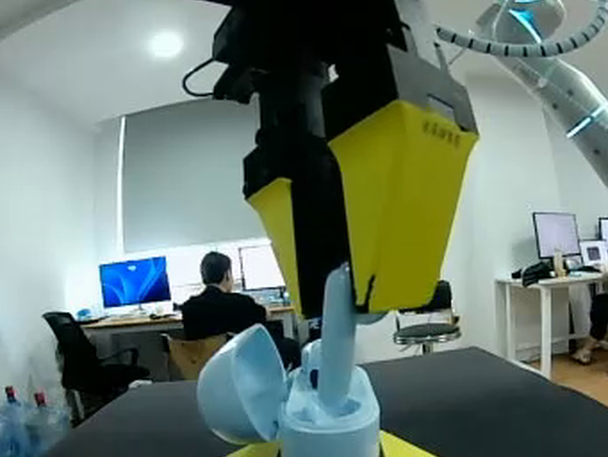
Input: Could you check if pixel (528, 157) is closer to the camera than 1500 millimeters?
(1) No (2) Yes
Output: (1) No
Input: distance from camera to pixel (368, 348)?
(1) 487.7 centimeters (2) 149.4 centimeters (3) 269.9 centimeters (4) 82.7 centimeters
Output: (3) 269.9 centimeters
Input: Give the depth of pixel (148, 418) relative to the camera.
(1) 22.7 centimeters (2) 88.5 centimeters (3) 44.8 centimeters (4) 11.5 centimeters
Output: (3) 44.8 centimeters
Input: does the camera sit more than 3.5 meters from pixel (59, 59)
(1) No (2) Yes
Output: (1) No
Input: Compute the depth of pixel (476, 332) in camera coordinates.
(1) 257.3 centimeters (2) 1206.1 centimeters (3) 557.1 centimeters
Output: (1) 257.3 centimeters
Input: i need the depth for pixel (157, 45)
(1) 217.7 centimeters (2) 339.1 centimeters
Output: (1) 217.7 centimeters
